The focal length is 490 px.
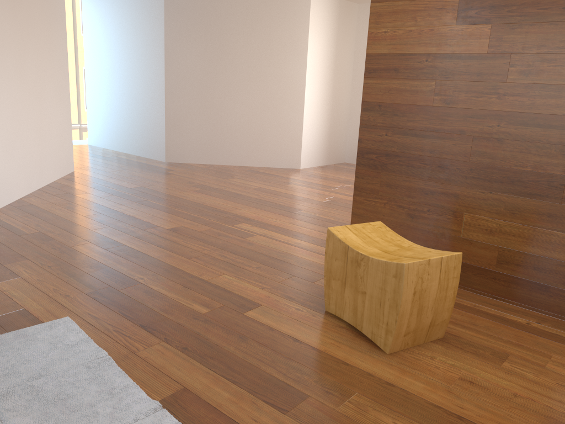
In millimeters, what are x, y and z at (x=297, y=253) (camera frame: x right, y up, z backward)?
(103, -282, -3308)

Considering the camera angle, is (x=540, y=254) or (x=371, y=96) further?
(x=371, y=96)

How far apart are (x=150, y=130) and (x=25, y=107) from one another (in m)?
2.44

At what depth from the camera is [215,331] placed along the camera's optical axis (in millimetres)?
2218

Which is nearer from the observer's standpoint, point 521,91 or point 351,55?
point 521,91

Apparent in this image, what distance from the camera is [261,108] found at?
21.3 feet

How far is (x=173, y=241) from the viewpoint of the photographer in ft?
11.2

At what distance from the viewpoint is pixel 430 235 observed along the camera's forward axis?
9.61ft

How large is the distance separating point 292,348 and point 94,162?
199 inches

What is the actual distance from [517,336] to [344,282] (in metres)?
0.86

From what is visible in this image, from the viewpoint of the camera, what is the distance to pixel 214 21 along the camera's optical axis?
245 inches

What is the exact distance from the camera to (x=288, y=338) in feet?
7.21

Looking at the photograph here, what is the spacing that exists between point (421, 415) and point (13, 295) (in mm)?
2011

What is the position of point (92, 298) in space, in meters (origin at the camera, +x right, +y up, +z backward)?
(-0.97, -0.44, -2.48)

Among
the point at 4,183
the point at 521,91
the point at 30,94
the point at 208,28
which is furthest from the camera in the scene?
the point at 208,28

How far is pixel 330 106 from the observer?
6.95m

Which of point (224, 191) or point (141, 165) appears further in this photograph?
point (141, 165)

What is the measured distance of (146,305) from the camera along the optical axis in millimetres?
2435

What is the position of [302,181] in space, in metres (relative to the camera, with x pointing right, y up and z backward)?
(0.23, 0.36, -5.80)

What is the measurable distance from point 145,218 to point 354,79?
438 cm

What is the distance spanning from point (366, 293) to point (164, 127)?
5.02m

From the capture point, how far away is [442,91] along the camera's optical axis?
2.75 metres

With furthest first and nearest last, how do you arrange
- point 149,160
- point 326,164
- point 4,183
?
point 326,164 → point 149,160 → point 4,183
